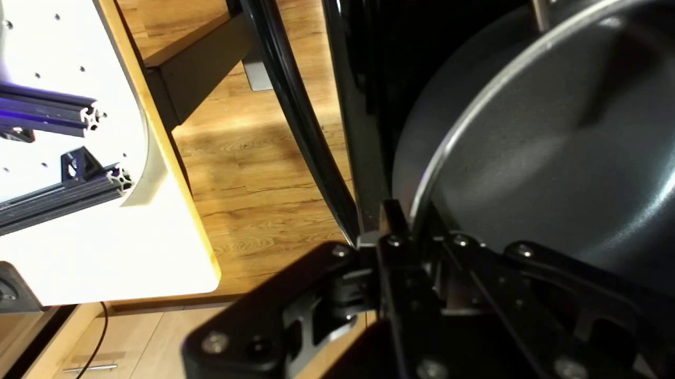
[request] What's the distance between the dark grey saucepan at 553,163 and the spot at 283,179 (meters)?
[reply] 1.142 m
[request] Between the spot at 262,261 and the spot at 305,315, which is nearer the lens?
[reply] the spot at 305,315
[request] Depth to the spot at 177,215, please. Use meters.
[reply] 0.406 m
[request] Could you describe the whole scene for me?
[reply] The camera looks down past a black mechanical gripper towards a large dark pan with a shiny rim on the right. On the left is a white surface with holes and a wood-coloured edge, with black metal bars attached to it. A wood-look floor shows in between, with a pale cabinet front and a silver handle at the bottom left.
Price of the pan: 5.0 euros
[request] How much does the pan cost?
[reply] The pan costs 5.0 euros.
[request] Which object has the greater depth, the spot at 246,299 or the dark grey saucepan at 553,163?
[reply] the dark grey saucepan at 553,163
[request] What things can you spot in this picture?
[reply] A dark pan, a black gripper, a white board with black metal bars, a wooden floor and a cable
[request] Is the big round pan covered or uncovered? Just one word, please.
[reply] Uncovered
